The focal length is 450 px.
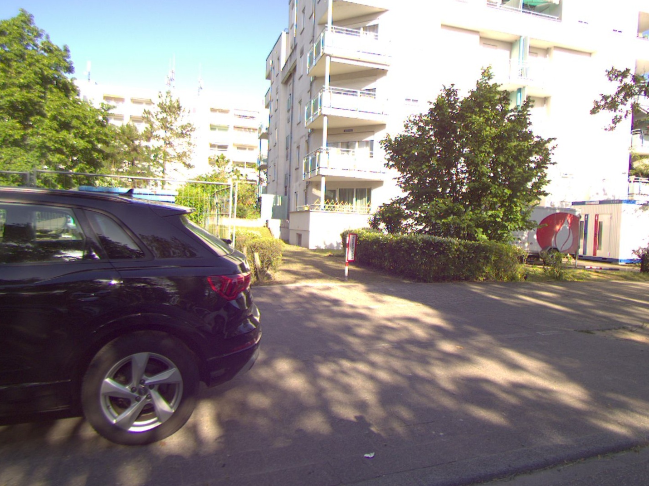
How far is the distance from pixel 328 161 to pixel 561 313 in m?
15.1

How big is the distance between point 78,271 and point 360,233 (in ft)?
35.3

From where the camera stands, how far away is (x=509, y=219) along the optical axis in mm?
12563

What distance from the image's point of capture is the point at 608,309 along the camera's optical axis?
7.97m

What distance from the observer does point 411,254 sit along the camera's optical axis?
1047 centimetres

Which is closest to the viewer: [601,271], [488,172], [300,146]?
[488,172]

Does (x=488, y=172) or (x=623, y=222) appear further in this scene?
(x=623, y=222)

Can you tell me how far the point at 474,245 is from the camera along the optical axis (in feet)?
35.6

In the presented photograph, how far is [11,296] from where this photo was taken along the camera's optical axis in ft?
8.47

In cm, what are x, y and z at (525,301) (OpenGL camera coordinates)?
(378, -105, -836)

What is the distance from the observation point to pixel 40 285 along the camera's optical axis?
2514mm

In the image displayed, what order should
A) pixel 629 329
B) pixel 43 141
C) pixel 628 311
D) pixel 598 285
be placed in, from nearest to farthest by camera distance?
pixel 629 329 < pixel 628 311 < pixel 598 285 < pixel 43 141

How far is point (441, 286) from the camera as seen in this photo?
31.2 feet

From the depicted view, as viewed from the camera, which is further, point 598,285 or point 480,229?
point 480,229

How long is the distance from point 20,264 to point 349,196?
71.3 ft

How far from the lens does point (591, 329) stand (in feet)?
21.5

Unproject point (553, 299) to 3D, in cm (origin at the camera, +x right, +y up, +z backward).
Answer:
(446, -106, -867)

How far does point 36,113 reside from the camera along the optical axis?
20.9m

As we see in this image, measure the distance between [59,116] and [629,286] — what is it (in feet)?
73.9

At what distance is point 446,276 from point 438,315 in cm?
440

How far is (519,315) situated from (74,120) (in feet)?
68.0

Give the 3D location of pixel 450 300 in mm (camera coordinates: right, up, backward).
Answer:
(2257, -993, -7998)
